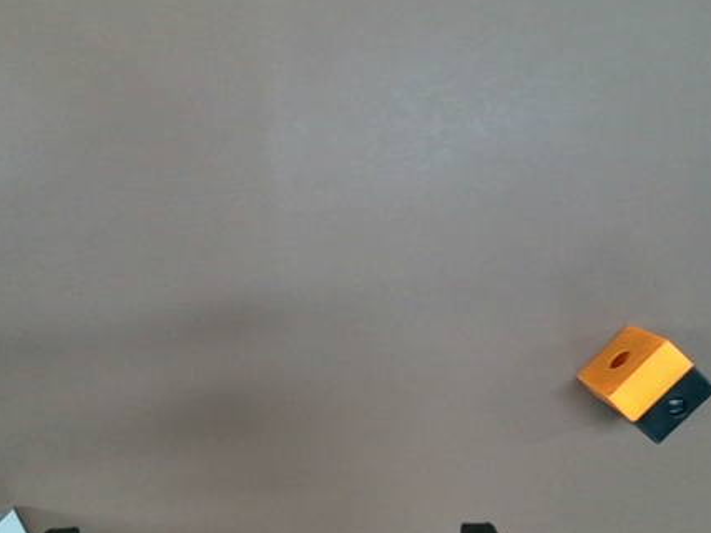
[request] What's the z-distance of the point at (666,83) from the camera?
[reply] 61.4 centimetres
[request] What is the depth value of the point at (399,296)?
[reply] 62.5 centimetres
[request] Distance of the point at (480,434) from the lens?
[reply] 64.3 centimetres
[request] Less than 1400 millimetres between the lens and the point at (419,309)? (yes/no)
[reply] yes
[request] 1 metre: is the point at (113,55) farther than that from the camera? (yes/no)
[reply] no
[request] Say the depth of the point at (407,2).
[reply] 59.6 centimetres
